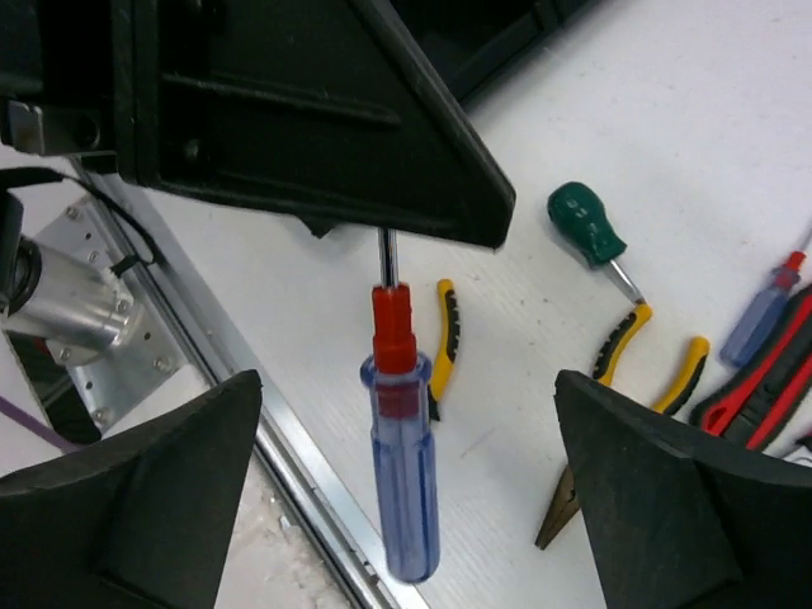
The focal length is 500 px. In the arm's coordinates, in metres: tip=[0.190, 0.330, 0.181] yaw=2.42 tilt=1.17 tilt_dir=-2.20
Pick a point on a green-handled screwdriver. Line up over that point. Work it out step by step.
Green-handled screwdriver: at (576, 209)
Spot straight below the gripper: (471, 434)
Gap right in the image ~ 0.078 m
Gap up in the image ~ 0.138 m
Image right, in the arm's axes = (cos(yaw), sin(yaw)) = (cos(2.42), sin(2.42)) = (-0.751, 0.661)
Image up, in the arm's axes = (-sin(yaw), cos(yaw)) = (-0.661, -0.751)
Move = gap right * image right + gap up * image up = 0.078 * (-0.751, 0.661) + 0.138 * (-0.661, -0.751) = (-0.150, -0.052) m
Target = tip + move = (0.190, 0.330) + (-0.150, -0.052) = (0.040, 0.278) m
Length of the move = sqrt((-0.150)**2 + (-0.052)**2) = 0.159 m
Lined up already (within 0.02 m)? 0.159 >= 0.02, so no
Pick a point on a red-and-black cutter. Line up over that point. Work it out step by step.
Red-and-black cutter: at (756, 402)
Spot straight below the gripper: (471, 434)
Gap right in the image ~ 0.166 m
Gap up in the image ~ 0.011 m
Image right, in the arm's axes = (cos(yaw), sin(yaw)) = (cos(2.42), sin(2.42)) = (-0.751, 0.661)
Image up, in the arm's axes = (-sin(yaw), cos(yaw)) = (-0.661, -0.751)
Move = gap right * image right + gap up * image up = 0.166 * (-0.751, 0.661) + 0.011 * (-0.661, -0.751) = (-0.132, 0.101) m
Target = tip + move = (0.190, 0.330) + (-0.132, 0.101) = (0.058, 0.431) m
Length of the move = sqrt((-0.132)**2 + 0.101**2) = 0.166 m
Lined up already (within 0.02 m)? 0.166 >= 0.02, so no
